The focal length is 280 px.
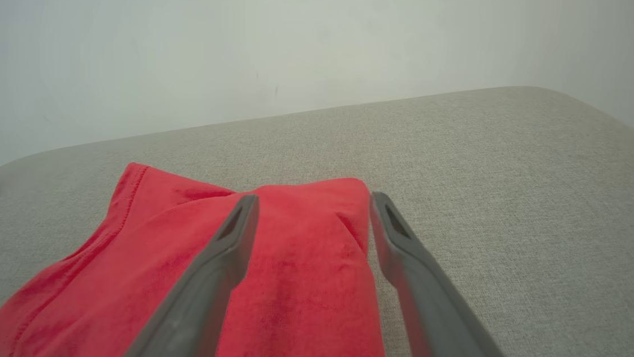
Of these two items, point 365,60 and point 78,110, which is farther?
point 78,110

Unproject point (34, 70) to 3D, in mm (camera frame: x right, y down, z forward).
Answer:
(-637, -244, 622)

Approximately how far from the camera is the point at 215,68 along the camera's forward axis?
1.963 ft

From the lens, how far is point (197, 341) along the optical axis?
0.197 feet

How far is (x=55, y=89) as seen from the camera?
0.644m

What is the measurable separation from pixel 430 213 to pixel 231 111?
0.547 meters

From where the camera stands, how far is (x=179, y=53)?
1.921ft

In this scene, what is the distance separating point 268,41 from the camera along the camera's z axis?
0.563 m

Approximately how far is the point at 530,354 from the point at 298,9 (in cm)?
58.5

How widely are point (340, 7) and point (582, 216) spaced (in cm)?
49.9

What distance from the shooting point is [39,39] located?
0.586 meters

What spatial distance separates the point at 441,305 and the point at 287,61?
59.0 centimetres

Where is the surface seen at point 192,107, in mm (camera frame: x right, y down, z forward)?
(-284, -161, 650)

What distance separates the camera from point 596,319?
0.465 feet

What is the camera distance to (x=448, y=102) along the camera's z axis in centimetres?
40.4

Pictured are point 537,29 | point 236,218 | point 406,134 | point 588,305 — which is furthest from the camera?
point 537,29

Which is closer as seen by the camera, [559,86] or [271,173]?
[271,173]

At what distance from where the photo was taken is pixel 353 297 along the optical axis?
5.81 inches

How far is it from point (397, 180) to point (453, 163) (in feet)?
0.199

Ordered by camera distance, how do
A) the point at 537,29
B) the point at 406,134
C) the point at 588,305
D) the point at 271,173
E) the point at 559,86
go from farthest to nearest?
the point at 559,86 → the point at 537,29 → the point at 406,134 → the point at 271,173 → the point at 588,305

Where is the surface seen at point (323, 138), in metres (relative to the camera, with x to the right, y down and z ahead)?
(0.009, -0.050, 0.349)

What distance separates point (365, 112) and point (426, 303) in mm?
369

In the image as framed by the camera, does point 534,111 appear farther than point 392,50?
No
